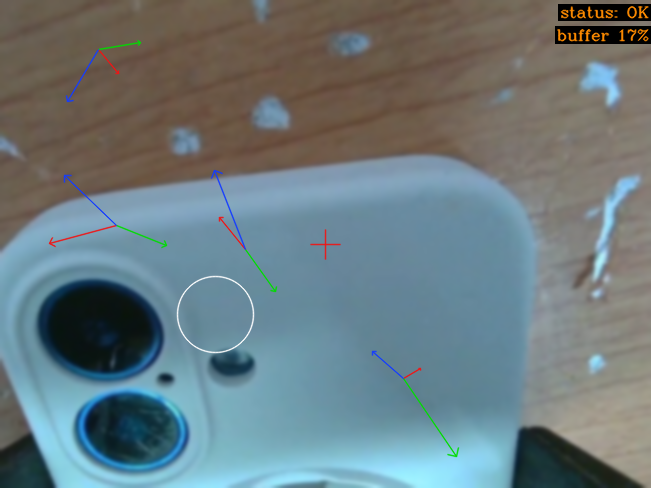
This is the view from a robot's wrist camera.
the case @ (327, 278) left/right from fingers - right by 0.2 inches
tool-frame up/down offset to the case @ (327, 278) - up by 1.5 inches
